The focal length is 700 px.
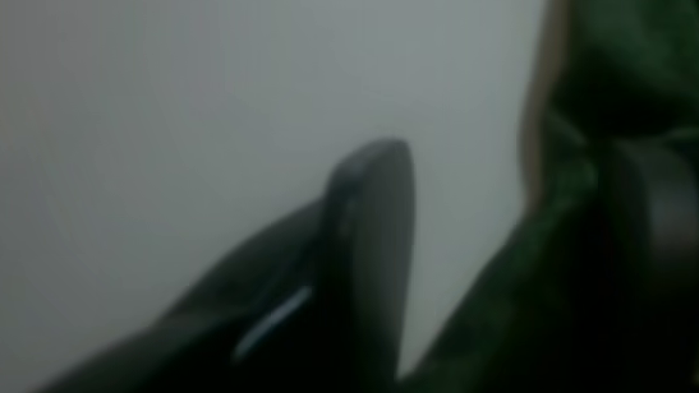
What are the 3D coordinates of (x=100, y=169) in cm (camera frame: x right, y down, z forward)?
(-3.3, -0.4, 10.7)

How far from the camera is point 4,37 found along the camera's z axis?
103mm

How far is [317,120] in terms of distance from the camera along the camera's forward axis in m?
0.113

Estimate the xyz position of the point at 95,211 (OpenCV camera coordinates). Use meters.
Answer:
(-0.033, 0.002, 0.107)

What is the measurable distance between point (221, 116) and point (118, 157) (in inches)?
0.58

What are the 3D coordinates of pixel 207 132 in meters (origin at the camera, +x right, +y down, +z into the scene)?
(-0.019, -0.009, 0.110)

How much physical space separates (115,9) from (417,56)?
43 millimetres

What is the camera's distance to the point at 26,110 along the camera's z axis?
4.11 inches

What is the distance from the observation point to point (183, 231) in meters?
0.110

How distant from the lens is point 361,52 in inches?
4.48

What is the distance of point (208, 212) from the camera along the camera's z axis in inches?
4.36

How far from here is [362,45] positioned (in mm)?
114

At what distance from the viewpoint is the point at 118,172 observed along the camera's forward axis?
107 mm

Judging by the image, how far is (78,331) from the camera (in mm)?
108
